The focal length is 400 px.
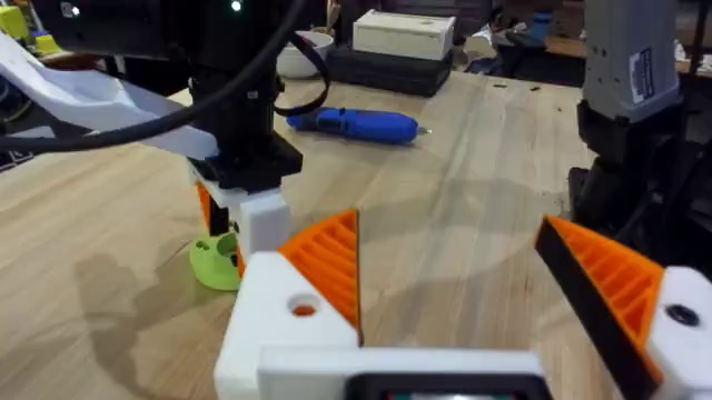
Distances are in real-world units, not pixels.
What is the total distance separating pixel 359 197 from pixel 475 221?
14.1cm

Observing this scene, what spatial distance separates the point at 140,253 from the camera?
1.352 feet

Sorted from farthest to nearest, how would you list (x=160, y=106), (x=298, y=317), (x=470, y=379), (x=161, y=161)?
(x=161, y=161)
(x=160, y=106)
(x=298, y=317)
(x=470, y=379)

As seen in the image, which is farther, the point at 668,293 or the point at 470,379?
the point at 668,293

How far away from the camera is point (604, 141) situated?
1.307 feet

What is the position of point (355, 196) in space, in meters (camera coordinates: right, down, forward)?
(0.003, -0.010, 0.506)

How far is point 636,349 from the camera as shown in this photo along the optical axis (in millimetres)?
157

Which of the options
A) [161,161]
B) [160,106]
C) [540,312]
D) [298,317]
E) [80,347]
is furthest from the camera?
[161,161]

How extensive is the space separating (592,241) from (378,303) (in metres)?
0.22

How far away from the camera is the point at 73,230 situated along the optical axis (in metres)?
0.44

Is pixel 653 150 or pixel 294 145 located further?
pixel 294 145

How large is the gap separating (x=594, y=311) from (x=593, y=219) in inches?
12.81

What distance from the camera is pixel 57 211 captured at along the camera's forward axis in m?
0.47

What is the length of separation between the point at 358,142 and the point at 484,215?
23.4cm

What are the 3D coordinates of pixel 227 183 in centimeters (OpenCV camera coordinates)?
(-8.5, -1.4, 27.5)

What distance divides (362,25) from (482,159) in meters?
0.40

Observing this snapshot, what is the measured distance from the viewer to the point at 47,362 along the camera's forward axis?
0.31 m

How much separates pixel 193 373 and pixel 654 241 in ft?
1.39

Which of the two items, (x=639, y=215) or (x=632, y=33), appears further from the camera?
(x=639, y=215)

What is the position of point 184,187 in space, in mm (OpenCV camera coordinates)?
(-214, -22, 514)

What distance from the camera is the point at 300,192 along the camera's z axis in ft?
1.67

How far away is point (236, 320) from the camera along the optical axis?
0.412ft

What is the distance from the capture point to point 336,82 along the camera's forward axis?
2.777ft
